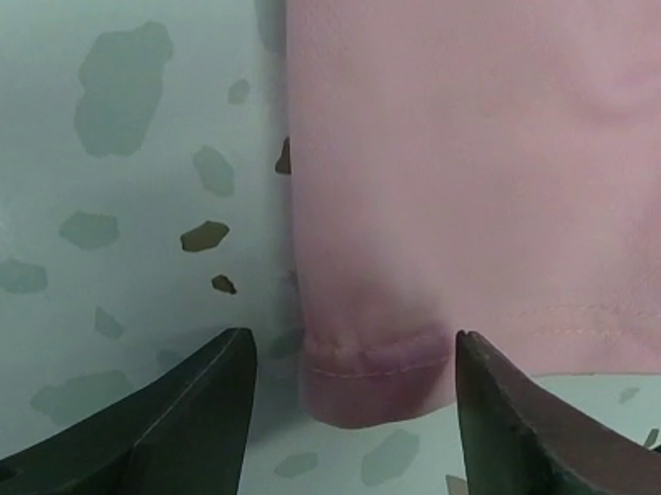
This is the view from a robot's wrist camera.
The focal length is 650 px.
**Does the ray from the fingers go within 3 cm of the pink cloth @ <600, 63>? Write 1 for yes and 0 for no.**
0

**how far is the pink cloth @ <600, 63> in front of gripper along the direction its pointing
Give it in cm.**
6.1 cm or so.

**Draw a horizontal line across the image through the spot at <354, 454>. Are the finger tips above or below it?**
In the image, the finger tips are above the spot at <354, 454>.

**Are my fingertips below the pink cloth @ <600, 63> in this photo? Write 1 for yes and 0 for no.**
1.

